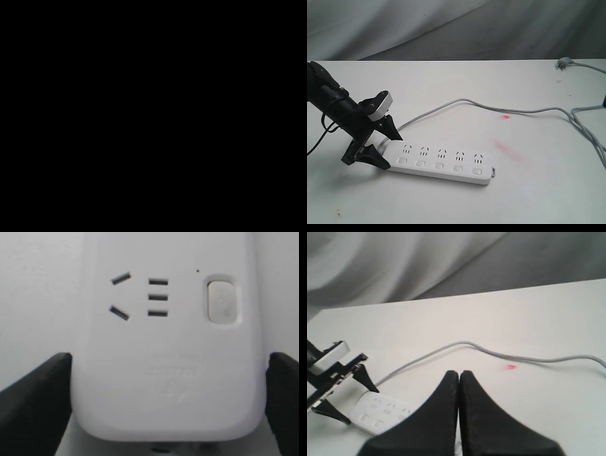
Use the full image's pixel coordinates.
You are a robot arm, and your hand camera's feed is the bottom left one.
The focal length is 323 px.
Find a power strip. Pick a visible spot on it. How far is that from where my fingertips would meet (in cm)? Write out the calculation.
Where the fingertips would meet: pixel (172, 389), depth ≈ 12.0 cm
Power strip: pixel (170, 338), depth ≈ 11.3 cm
Ahead = object depth - fingertip depth = 11.3 - 12.0 = -0.7 cm
Right of the fingertips ≈ -0.1 cm
Down from the fingertips ≈ -1.9 cm
Total distance = √(ahead² + right² + down²) = √((-0.7)² + (-0.1)² + (-1.9)²) = 2.0 cm
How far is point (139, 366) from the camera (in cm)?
10.8
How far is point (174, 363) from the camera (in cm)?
11.0
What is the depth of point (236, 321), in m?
0.12
